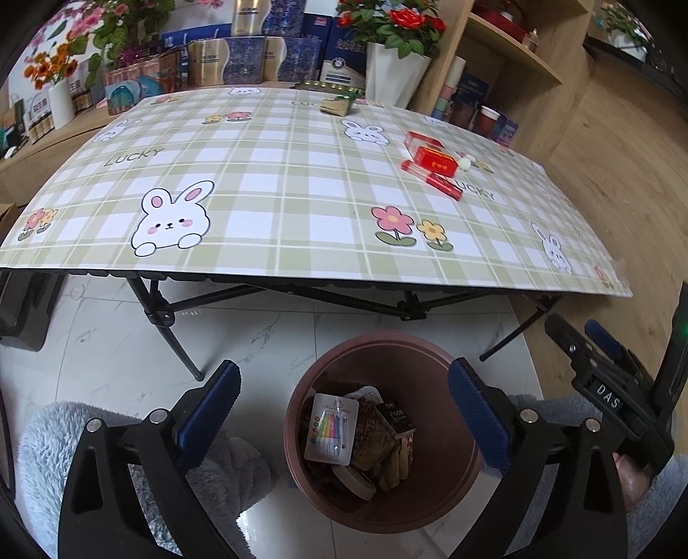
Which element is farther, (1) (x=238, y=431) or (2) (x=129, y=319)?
(2) (x=129, y=319)

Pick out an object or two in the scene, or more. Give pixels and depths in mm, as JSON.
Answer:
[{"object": "open trash bin", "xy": [455, 486], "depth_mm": 242}, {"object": "dark sachet", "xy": [397, 419], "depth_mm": 382}]

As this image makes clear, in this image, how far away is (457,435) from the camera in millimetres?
317

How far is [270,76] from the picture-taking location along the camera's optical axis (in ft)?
2.05

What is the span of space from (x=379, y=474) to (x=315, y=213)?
16.22 inches

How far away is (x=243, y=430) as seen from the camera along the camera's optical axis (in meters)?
0.51

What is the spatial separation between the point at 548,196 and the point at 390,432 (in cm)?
63.1

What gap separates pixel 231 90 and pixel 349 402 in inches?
26.21

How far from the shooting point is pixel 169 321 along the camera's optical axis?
324 mm

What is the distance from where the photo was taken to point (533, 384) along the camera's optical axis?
28.42 inches

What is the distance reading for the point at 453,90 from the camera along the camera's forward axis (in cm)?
56.8

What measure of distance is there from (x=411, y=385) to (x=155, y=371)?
59.9 cm

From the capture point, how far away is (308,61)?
1.958 ft

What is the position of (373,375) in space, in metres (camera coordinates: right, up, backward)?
(0.054, -0.155, -0.439)

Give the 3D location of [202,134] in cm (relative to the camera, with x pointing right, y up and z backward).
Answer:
(-19.1, 20.6, -28.2)

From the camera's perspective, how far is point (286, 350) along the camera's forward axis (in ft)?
2.12

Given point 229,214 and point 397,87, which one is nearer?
point 229,214

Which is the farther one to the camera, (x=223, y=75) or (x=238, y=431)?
(x=223, y=75)
